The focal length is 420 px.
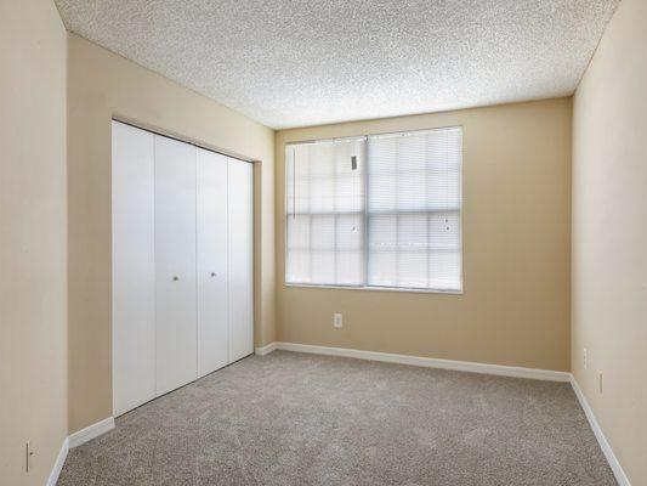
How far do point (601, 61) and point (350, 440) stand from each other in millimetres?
2816

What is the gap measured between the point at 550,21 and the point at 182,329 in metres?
3.35

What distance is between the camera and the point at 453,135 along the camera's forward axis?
4114mm

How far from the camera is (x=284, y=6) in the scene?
227 centimetres

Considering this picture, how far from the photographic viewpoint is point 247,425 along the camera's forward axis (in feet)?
9.25

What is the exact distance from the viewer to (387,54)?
283 centimetres

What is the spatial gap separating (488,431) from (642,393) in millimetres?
1097

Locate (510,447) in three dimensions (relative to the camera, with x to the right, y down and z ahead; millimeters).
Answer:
(1115, 1221, 2547)

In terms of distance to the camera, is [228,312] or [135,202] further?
[228,312]

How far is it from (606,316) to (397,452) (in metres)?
1.46

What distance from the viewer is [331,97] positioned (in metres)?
3.69

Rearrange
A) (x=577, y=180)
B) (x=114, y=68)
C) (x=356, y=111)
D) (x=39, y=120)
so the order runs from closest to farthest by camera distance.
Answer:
(x=39, y=120) → (x=114, y=68) → (x=577, y=180) → (x=356, y=111)

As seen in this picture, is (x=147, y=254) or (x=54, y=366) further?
(x=147, y=254)

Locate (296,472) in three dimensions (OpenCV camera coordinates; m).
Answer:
(-0.14, 1.22, 2.26)

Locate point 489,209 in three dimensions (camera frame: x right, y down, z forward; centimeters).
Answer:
(155, -31, 397)

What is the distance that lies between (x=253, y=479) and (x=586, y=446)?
197cm

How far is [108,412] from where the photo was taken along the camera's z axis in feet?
8.96

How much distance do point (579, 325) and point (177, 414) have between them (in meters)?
3.10

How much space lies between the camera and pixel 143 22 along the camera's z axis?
7.98 feet

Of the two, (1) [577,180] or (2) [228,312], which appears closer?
(1) [577,180]

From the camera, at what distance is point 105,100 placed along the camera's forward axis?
2.73 metres

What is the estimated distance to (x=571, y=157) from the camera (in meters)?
3.70

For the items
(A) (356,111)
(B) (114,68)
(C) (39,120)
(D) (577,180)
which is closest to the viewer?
(C) (39,120)
